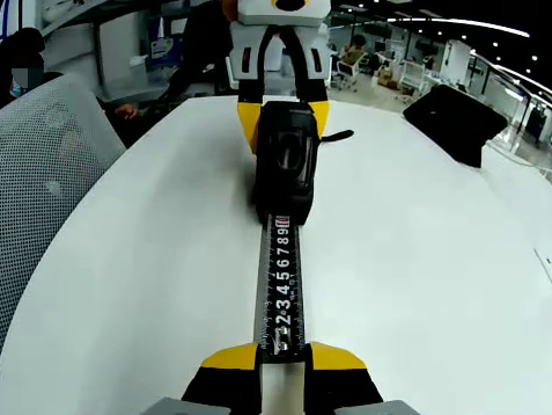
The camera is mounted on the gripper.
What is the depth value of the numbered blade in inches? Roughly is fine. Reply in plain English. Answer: Measured from the camera, the numbered blade is 5 inches away.
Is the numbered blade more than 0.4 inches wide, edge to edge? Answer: yes
